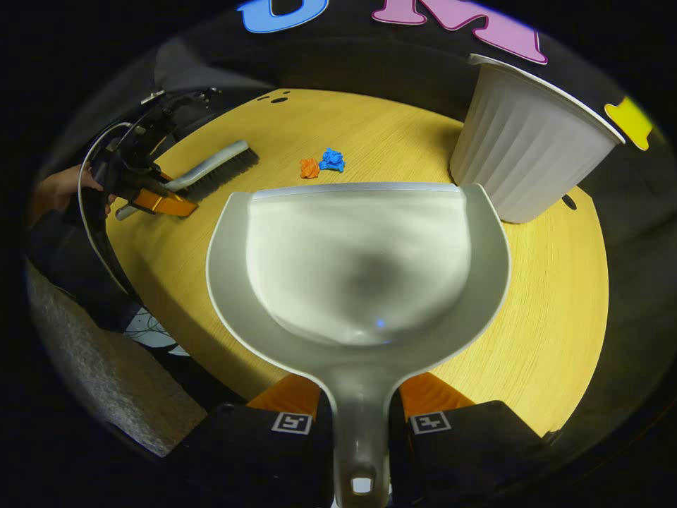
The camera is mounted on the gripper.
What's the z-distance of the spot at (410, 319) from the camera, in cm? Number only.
15.4

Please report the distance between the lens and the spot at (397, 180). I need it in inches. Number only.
13.3

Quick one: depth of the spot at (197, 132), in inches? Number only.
20.5

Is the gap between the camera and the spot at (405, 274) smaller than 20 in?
Yes.

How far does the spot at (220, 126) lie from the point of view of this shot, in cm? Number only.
51.5

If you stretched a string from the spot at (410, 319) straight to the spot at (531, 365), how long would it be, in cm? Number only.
21.7

